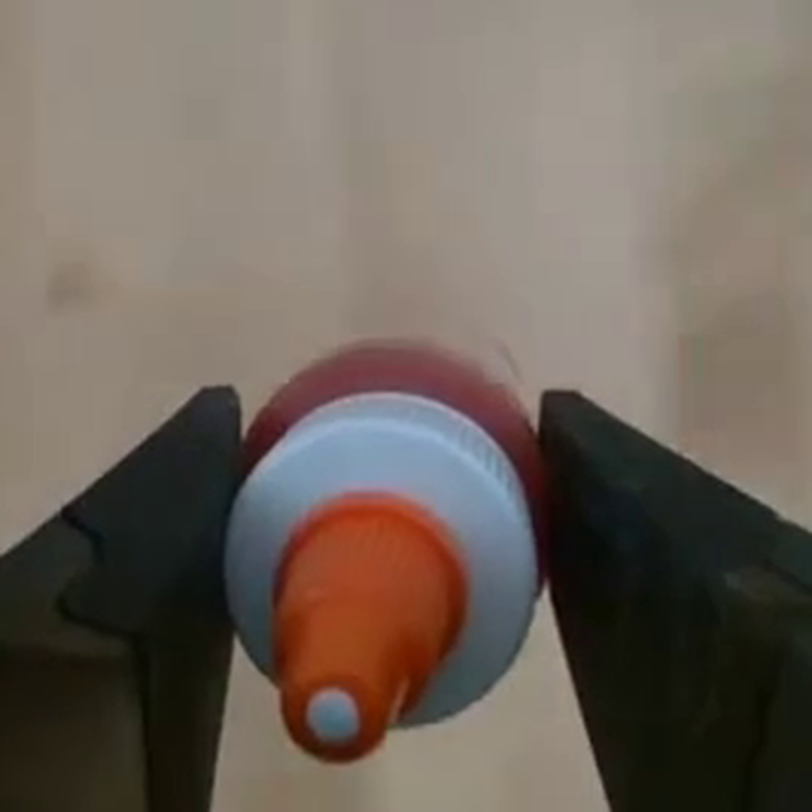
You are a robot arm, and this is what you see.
Prompt: need width of the red-orange food coloring bottle @ <378, 548>
A: 2.6 centimeters
B: 0.5 centimeters
C: 0.8 centimeters
D: 1.5 centimeters
Response: A

